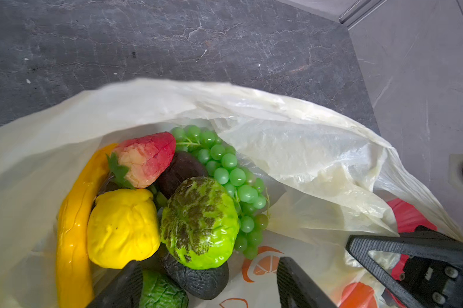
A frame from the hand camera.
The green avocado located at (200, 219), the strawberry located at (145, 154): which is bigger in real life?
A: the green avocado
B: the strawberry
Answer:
A
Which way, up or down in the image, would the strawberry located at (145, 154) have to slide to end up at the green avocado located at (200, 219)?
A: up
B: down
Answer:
B
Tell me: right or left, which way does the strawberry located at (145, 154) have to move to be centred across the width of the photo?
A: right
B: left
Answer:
A
